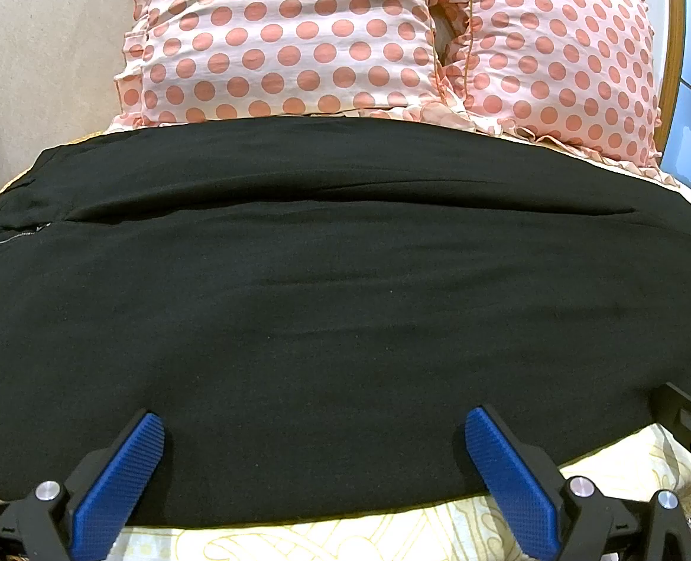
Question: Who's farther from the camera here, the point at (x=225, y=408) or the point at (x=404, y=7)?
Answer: point at (x=404, y=7)

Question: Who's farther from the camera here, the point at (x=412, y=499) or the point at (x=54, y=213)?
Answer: point at (x=54, y=213)

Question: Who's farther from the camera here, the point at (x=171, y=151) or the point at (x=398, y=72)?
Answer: point at (x=398, y=72)

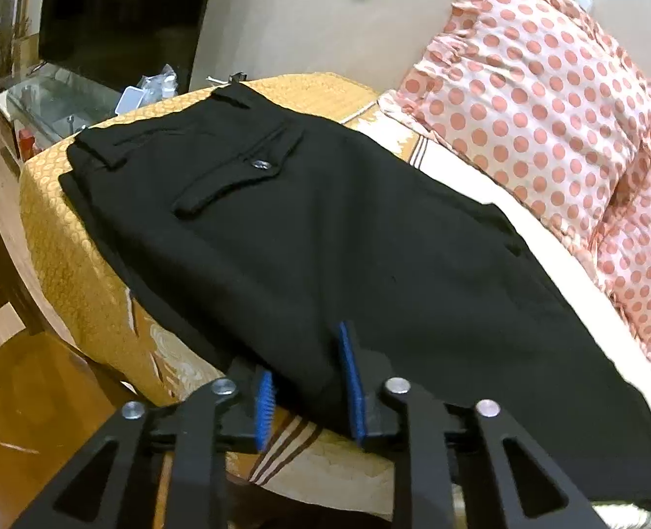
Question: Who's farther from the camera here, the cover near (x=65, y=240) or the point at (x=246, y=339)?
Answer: cover near (x=65, y=240)

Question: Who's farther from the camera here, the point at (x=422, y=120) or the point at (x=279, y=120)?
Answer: point at (x=422, y=120)

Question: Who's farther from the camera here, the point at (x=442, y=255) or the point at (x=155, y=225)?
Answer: point at (x=442, y=255)

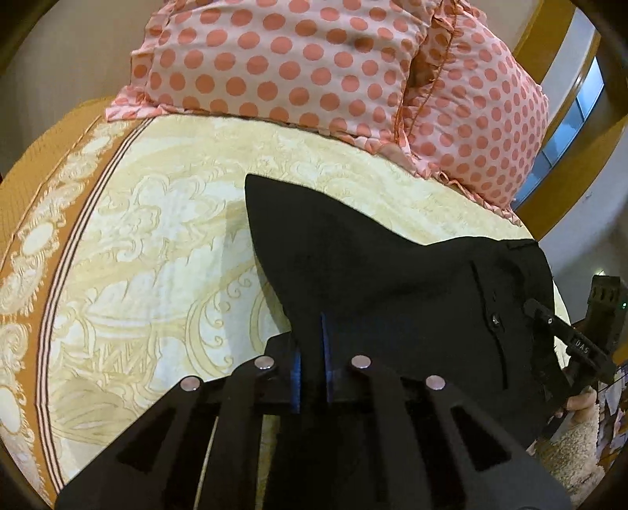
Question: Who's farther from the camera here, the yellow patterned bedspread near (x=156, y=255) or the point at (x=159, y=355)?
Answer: yellow patterned bedspread near (x=156, y=255)

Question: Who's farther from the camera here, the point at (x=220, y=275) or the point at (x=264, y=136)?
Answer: point at (x=264, y=136)

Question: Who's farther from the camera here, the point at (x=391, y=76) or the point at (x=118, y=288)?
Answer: point at (x=391, y=76)

